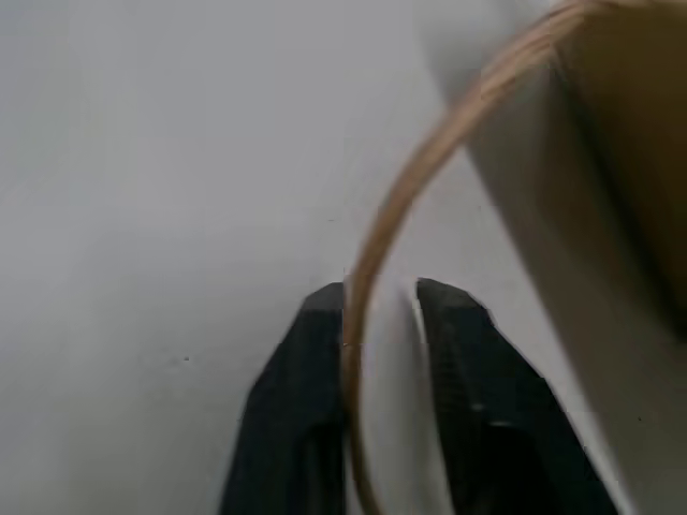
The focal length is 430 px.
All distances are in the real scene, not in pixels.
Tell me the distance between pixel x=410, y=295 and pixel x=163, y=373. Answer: around 6.1 cm
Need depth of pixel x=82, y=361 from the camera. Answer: around 9.0 cm
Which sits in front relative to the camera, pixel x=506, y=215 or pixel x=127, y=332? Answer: pixel x=127, y=332
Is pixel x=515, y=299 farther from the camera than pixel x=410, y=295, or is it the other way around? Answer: pixel x=515, y=299
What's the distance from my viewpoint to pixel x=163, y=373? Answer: around 9.3 cm
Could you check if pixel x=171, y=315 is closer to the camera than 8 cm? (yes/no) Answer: no
